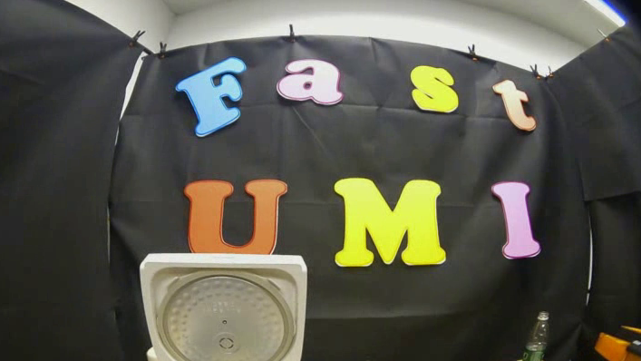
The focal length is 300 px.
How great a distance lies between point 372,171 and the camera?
0.863m

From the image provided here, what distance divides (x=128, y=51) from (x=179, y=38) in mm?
265

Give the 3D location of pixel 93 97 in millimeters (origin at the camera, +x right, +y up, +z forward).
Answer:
(-708, 365, 700)

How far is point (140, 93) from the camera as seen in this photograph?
893mm

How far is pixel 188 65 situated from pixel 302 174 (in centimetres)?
67.3

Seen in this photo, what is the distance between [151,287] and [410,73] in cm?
105.9

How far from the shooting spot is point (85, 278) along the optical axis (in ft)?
1.909

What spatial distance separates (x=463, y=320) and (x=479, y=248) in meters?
0.252

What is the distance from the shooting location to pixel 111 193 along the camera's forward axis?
0.759 m

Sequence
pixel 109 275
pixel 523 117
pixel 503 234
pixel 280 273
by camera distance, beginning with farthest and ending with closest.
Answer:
pixel 523 117 > pixel 503 234 > pixel 109 275 > pixel 280 273

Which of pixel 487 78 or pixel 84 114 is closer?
pixel 84 114

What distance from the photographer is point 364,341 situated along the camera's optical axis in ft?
2.275

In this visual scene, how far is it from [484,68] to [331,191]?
0.896m

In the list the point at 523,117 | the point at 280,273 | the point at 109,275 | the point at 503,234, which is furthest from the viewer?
the point at 523,117

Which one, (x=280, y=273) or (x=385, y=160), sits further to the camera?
(x=385, y=160)

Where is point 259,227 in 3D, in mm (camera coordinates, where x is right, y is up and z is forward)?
(-170, -146, 788)

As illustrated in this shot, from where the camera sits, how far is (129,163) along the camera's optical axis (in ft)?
2.625

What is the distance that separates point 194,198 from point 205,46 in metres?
0.713

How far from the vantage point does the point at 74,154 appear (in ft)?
2.065

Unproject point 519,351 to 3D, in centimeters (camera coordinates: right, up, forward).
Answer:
(69.3, -57.5, 62.8)

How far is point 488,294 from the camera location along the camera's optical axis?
28.37 inches

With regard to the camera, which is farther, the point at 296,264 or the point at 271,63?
the point at 271,63

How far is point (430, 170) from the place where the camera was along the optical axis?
86.8 centimetres
